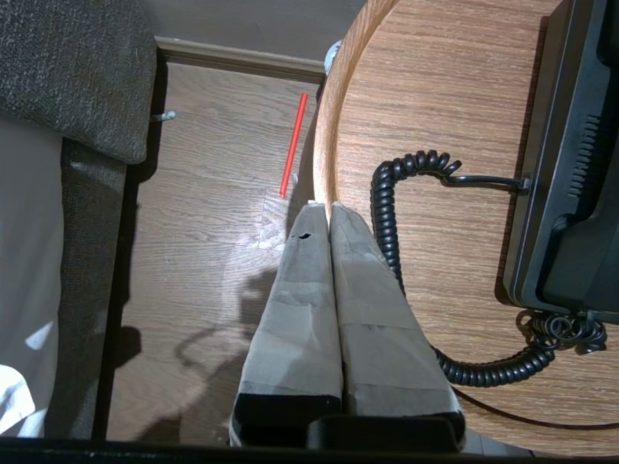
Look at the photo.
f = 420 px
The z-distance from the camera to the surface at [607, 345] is 0.307 metres.
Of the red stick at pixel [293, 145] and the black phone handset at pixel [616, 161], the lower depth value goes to the black phone handset.
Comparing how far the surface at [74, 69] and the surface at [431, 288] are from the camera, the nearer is the surface at [431, 288].
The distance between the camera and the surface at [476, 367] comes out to 0.290 metres.
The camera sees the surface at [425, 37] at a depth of 0.305 metres.
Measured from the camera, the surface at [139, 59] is 0.663 metres away.
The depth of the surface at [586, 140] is 0.261 metres.
